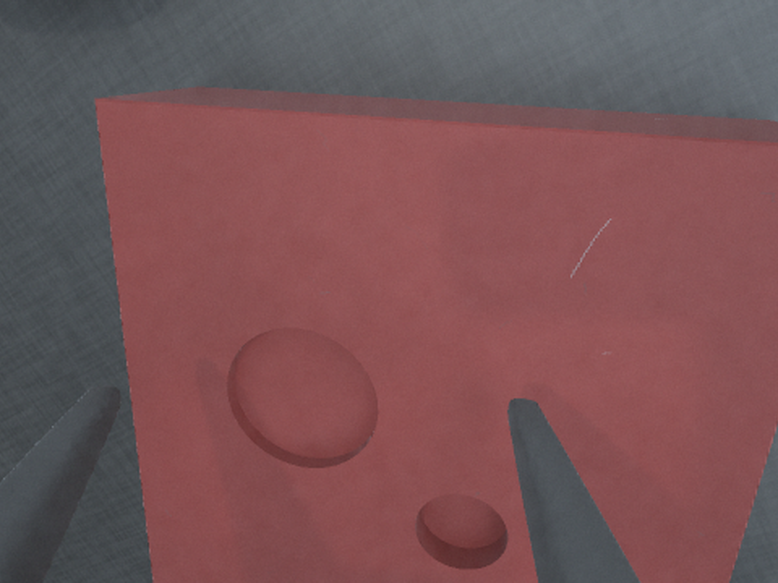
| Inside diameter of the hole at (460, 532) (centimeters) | 2 cm |
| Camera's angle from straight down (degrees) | 24° |
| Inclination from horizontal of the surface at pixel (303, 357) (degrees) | 0° |
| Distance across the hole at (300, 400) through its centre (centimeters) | 3 cm |
